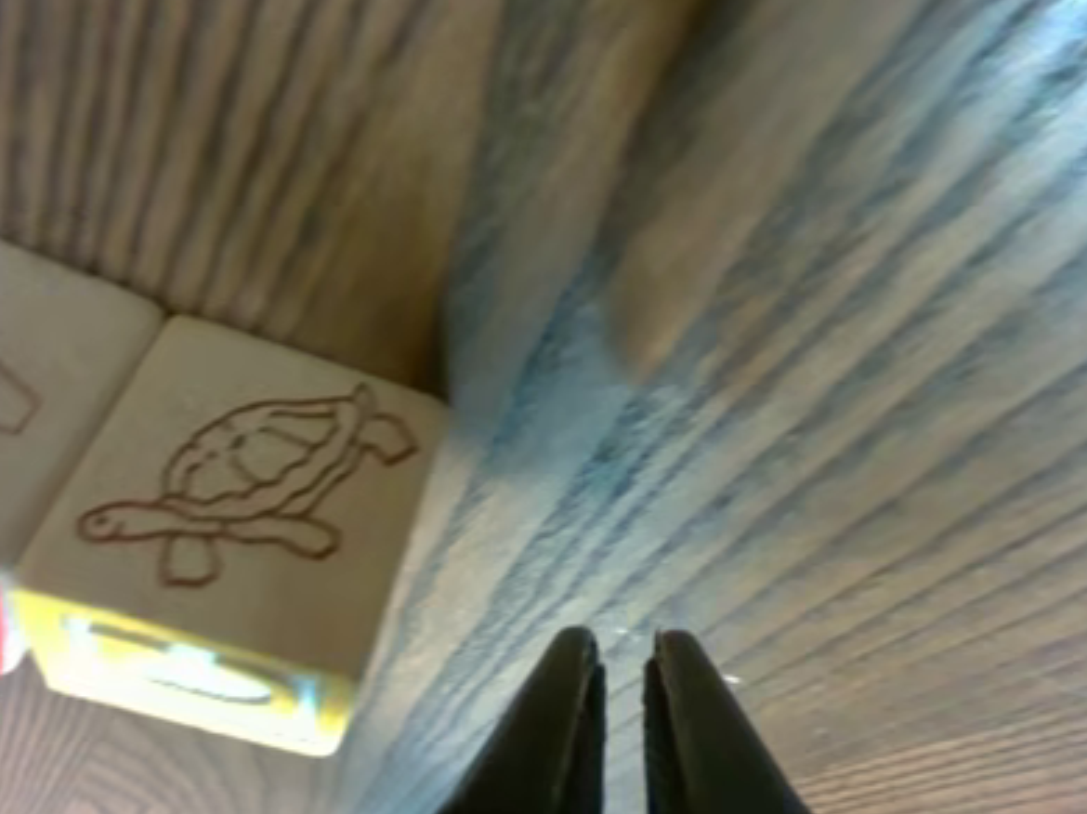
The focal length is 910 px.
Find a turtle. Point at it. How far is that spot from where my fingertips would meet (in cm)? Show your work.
Where the fingertips would meet: pixel (617, 679), depth ≈ 9.5 cm
Turtle: pixel (266, 461), depth ≈ 8.4 cm
Ahead = object depth − fingertip depth = 8.4 − 9.5 = -1.1 cm
Right of the fingertips ≈ -3.2 cm
Down from the fingertips ≈ -2.4 cm
Distance = √(ahead² + right² + down²) = √((-1.1)² + (-3.2)² + (-2.4)²) = 4.1 cm
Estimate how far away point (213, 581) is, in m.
0.076
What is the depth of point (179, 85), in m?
0.071
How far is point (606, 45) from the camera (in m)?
0.063
